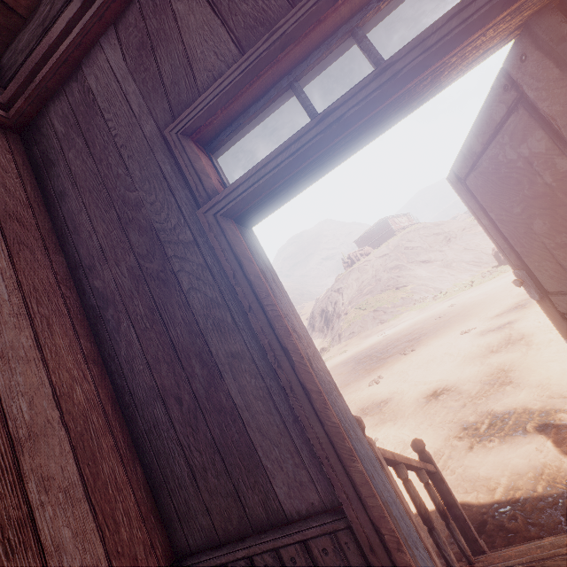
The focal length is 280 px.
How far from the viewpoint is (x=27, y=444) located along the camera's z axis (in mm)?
1218

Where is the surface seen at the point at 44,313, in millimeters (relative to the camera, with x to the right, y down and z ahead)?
(-1310, 163, 1556)

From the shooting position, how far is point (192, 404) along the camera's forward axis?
57.3 inches

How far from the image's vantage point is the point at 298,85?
4.64 ft

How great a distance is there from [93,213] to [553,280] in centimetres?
306

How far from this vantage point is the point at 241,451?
1.35 m

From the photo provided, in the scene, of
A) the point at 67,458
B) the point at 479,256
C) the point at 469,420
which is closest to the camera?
the point at 67,458

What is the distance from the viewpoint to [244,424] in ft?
4.43

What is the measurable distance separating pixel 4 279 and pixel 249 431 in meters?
1.48

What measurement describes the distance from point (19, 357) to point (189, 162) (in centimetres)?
125

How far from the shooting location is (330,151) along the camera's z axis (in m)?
1.24

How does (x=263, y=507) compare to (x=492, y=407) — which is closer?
(x=263, y=507)

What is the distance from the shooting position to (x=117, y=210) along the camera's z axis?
1682 millimetres

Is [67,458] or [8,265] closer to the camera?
[67,458]

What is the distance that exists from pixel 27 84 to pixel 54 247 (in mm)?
1149

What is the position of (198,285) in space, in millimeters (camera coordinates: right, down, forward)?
(-442, 11, 1466)

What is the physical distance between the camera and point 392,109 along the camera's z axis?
1.19 meters

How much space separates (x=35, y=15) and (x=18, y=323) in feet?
6.95

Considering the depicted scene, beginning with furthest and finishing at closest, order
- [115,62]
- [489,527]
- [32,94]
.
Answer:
[489,527] → [32,94] → [115,62]

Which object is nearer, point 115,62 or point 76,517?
point 76,517

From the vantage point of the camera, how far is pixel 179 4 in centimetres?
156

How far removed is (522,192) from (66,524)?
9.41ft

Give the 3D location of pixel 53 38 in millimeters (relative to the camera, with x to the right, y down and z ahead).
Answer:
(-1452, -1548, 1791)
